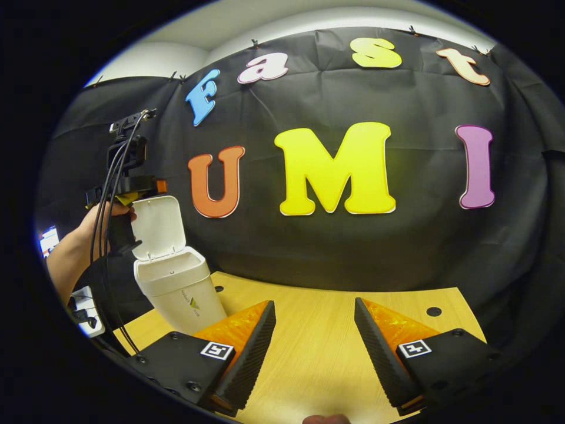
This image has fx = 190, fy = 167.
### Point to the wooden table, then give the depth in centimeters.
(321, 330), 44 cm

### At which pixel can you see the lid, and how far away, in centimeters?
(158, 227), 51 cm

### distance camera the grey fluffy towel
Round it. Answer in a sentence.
No grey fluffy towel in view, so I can't say.

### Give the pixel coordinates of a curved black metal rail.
I don't see any curved black metal rail in this image.

### I'm trying to figure out if pixel (263, 250) or pixel (401, 227) is closer to the camera. Which? Answer in a sentence.
Pretty sure it's pixel (401, 227).

### How far is pixel (313, 288) from pixel (405, 267)? Round it. Answer in a sentence.
They're about 35 cm apart.

### Give the pixel coordinates of the bin.
(176, 289)

